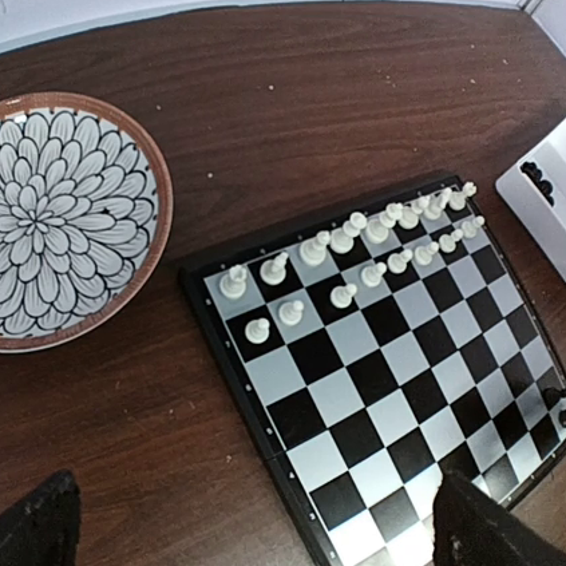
left or right from the gripper to the board at [404, 386] = right
the pawn at [371, 274] left or right of hand = right
the round patterned plate at [35, 221] distance from fingertips = 28.1 centimeters
end effector to the board at [404, 386] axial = 18.3 centimeters
the pawn at [371, 274] forward offset from the jaw tips along the gripper's axis = 23.8 centimeters
